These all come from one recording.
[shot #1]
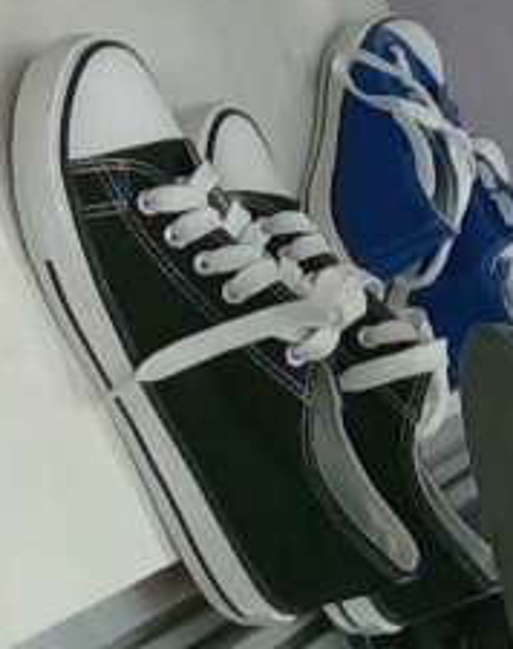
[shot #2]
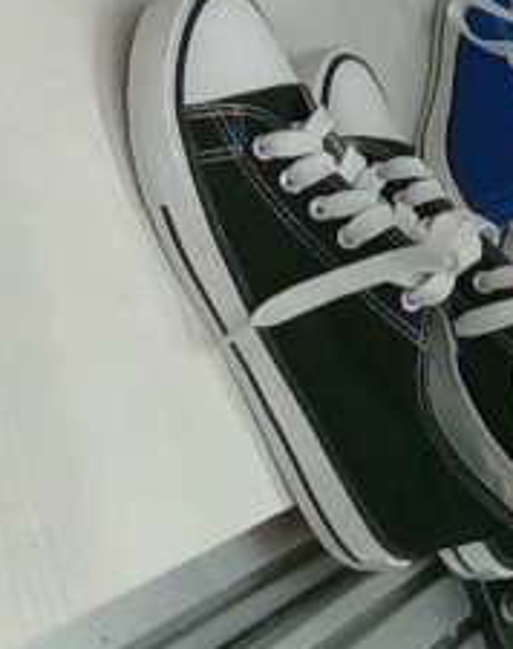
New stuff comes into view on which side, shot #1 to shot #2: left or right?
Left.
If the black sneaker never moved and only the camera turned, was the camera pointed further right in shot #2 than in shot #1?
No.
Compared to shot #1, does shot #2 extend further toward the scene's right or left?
Left.
